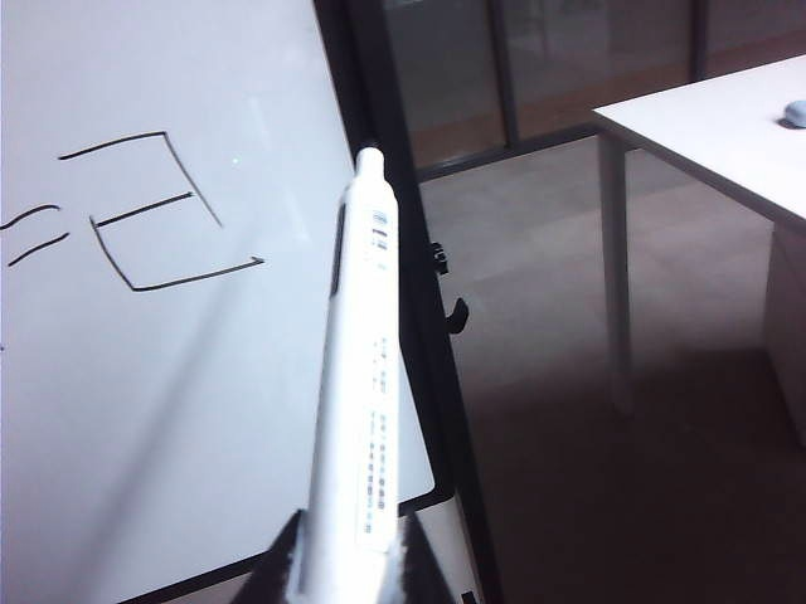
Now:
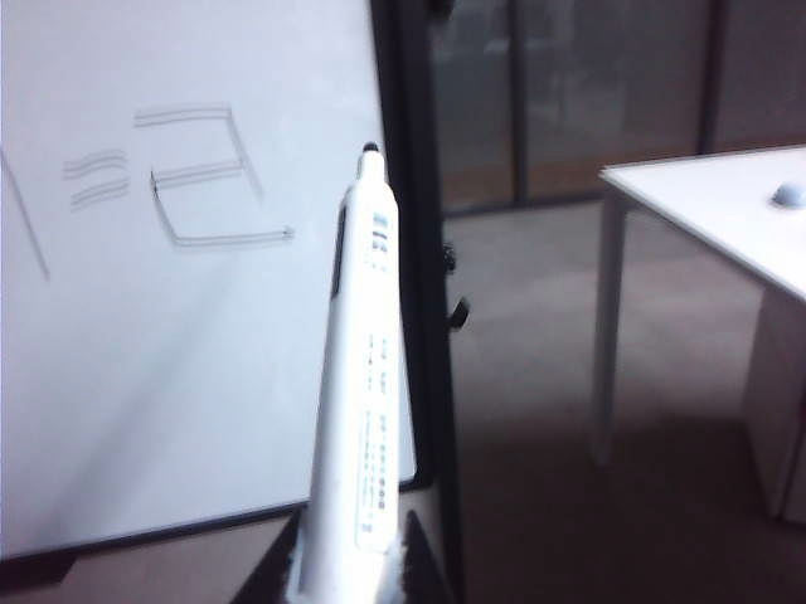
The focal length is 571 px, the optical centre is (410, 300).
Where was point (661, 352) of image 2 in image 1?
[674, 287]
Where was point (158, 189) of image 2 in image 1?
[101, 236]
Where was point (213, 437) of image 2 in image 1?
[214, 481]
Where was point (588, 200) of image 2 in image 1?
[585, 134]
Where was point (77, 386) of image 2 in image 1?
[57, 453]
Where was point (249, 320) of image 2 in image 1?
[231, 358]
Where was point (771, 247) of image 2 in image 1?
[787, 179]
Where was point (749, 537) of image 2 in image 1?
[783, 469]
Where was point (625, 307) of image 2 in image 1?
[632, 244]
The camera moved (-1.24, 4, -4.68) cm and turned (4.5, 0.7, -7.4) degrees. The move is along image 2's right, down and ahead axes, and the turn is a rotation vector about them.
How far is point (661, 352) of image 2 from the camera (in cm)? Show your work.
In image 1: (674, 287)
Lens distortion: small
Without the rotation = (674, 287) rotated by (-4.5, -0.7, 7.4) degrees = (663, 365)
Parallax in y = 365 - 352 = 13 px
Pixels from centre = 365 - 300 = 65 px
Depth = (focal length * move down - pixels from centre * move ahead) / parallax = (571 * 4 - 65 * (-4.68)) / 13 = (2284 - (-304.2)) / 13 = 2588.2 / 13 = 199.1 cm
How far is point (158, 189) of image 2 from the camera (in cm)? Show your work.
In image 1: (101, 236)
Lens distortion: small
Without the rotation = (101, 236) rotated by (-4.5, -0.7, 7.4) degrees = (103, 241)
Parallax in x = 103 - 158 = -55 px
Pixels from centre = 103 - 410 = -307 px
Depth = (focal length * move right - pixels from centre * move ahead) / parallax = (571 * (-1.24) - (-307) * (-4.68)) / (-55) = (-708.04 - 1436.76) / (-55) = -2144.8 / (-55) = 39.0 cm
